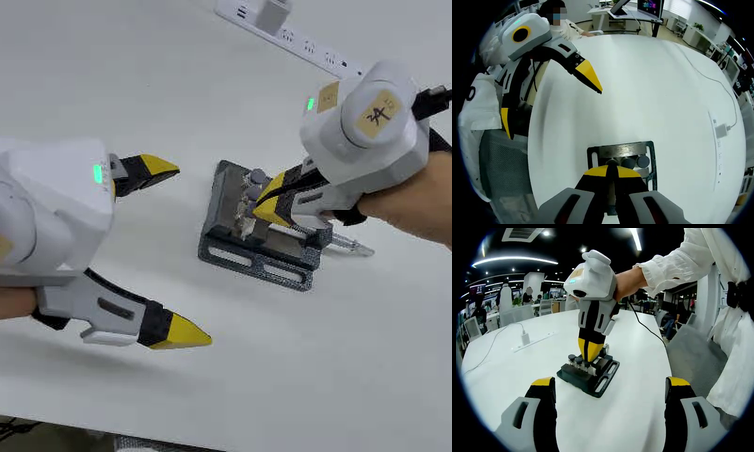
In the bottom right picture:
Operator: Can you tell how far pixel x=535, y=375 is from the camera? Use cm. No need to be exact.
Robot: 21
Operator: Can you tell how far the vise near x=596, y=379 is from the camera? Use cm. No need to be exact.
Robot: 22
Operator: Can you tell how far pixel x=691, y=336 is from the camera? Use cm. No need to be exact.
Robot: 30
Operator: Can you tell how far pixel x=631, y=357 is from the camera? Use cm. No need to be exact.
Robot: 37
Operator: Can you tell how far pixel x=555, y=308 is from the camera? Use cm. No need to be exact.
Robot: 429
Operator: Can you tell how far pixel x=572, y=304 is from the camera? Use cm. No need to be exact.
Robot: 159
